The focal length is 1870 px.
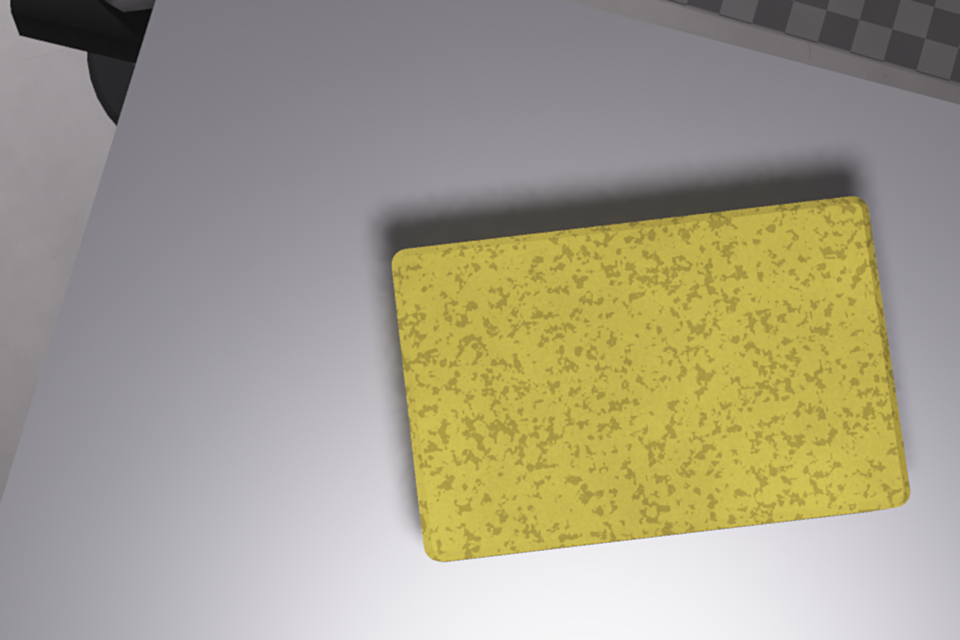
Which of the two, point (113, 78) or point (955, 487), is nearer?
point (955, 487)

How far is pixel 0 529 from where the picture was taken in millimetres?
451

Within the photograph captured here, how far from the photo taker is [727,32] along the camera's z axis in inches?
38.94

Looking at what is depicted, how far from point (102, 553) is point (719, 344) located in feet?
0.51

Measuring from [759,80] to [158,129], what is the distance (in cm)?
14.9

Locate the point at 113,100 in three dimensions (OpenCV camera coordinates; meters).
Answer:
(-0.187, -0.112, 0.952)

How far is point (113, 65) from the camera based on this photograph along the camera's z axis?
955 mm

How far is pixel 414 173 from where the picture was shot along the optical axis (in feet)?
1.51

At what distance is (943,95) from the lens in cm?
98.3

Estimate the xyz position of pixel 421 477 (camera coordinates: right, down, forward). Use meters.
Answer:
(-0.013, 0.035, 0.417)

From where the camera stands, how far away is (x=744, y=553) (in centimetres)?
44.8

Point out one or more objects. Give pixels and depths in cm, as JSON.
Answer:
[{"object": "sponge", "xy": [648, 379], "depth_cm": 41.9}]

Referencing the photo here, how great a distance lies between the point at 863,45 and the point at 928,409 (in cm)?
128.3

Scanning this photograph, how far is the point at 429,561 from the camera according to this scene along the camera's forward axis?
0.45m

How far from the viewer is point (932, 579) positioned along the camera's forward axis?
44.6 centimetres

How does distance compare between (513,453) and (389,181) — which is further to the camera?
(389,181)

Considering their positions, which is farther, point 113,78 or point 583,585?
point 113,78

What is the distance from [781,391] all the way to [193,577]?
147 millimetres
